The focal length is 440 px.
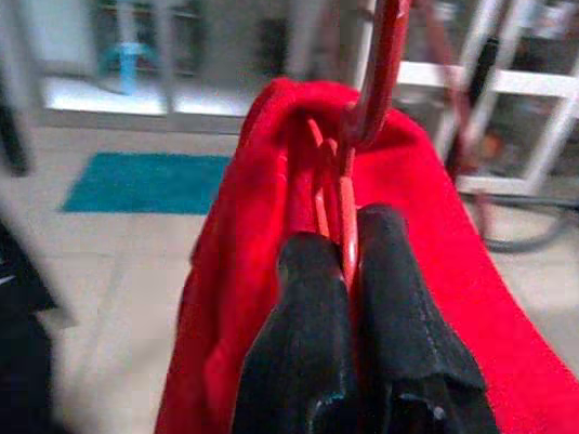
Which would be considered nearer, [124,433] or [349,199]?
[349,199]

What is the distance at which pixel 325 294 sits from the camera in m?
0.069

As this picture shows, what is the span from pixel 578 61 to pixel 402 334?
1.452 metres

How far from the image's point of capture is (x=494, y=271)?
12.6cm

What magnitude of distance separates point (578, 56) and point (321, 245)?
56.61 inches

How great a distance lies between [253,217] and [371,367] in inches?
3.06

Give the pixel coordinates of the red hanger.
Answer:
[376,56]

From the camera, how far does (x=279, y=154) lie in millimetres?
136

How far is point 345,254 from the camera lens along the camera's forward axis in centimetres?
8.2

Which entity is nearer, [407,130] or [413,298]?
[413,298]

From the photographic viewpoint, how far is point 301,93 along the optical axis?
0.447 feet

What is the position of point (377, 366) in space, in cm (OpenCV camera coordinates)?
(1.2, 2.1, 6.1)

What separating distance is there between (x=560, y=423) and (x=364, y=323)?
0.044 metres

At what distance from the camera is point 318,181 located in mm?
126

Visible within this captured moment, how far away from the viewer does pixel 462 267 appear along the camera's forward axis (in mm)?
127

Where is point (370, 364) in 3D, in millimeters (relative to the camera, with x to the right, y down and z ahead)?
(12, 21, 62)

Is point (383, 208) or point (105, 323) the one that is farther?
point (105, 323)

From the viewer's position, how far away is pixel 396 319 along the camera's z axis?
2.54 inches
